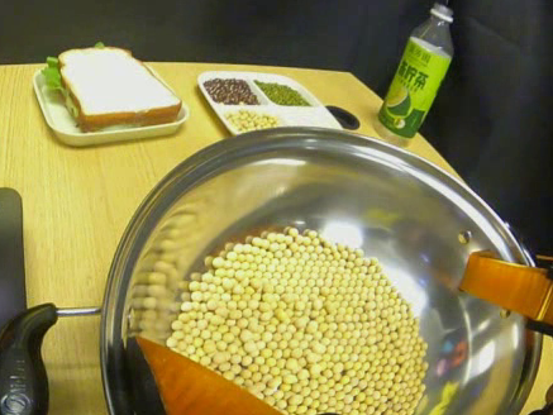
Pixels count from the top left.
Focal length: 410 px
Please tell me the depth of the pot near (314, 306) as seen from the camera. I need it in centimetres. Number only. 24.1
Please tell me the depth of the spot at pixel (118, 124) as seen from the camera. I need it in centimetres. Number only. 32.4
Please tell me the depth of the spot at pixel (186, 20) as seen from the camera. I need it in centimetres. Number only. 54.2
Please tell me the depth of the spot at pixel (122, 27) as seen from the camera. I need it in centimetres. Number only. 50.3
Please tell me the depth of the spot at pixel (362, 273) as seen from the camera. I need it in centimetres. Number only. 27.8
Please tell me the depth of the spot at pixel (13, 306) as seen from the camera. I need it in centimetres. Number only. 16.1
